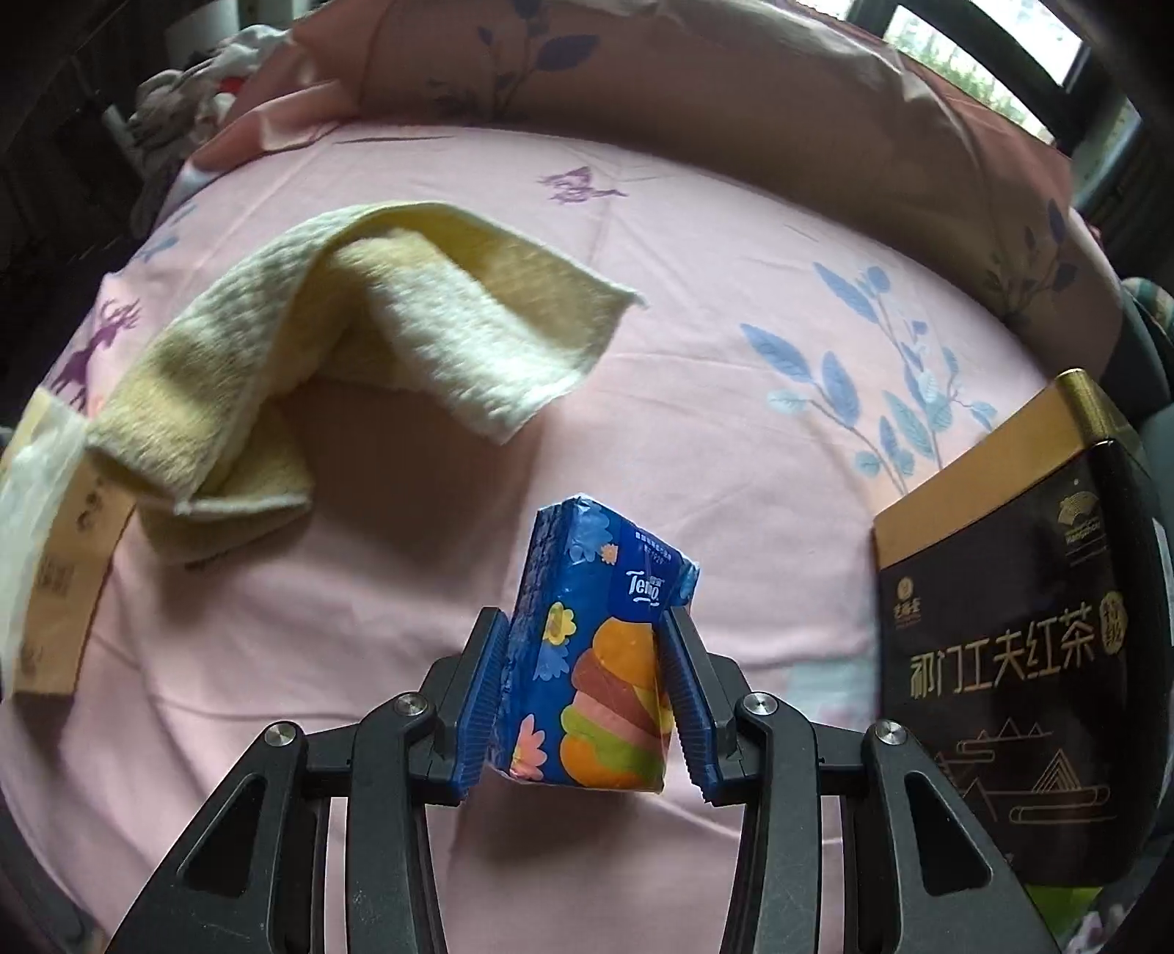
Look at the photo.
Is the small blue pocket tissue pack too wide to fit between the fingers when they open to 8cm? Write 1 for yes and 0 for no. 0
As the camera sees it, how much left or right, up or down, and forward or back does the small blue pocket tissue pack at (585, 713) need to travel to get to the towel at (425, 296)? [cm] 4.8cm to the left, 11.2cm up, 2.4cm forward
